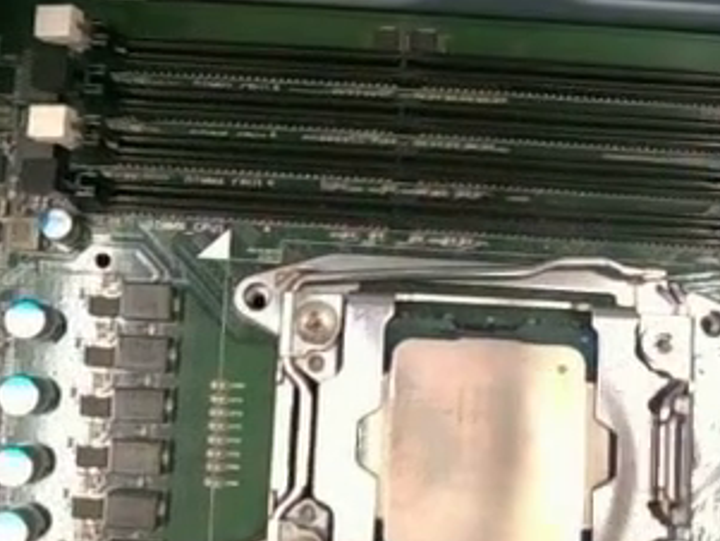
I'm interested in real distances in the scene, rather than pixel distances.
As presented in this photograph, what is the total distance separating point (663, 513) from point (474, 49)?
0.10 meters

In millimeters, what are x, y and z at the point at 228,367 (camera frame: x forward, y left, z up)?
(192, 27, -20)

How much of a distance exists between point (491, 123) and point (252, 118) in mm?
49

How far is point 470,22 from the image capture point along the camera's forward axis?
0.667 ft

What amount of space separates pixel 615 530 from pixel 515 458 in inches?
0.95

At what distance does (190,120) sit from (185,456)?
0.225 feet

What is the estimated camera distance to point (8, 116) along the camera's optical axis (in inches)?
7.75

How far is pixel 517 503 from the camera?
0.18 meters

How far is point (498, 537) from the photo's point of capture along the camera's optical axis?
182mm

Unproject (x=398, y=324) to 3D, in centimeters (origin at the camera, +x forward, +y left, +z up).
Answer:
(19.0, -0.8, -1.1)

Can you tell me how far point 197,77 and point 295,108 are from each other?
0.02m

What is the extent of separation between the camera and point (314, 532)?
18.4 cm

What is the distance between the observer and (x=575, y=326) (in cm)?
19.2

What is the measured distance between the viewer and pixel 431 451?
0.18m

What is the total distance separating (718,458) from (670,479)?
0.01 meters

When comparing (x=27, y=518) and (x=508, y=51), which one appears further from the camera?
(x=508, y=51)

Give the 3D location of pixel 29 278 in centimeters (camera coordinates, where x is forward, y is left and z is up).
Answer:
(19.3, 6.8, -0.2)

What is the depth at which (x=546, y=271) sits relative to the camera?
195mm

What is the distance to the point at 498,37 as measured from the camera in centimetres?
20.3
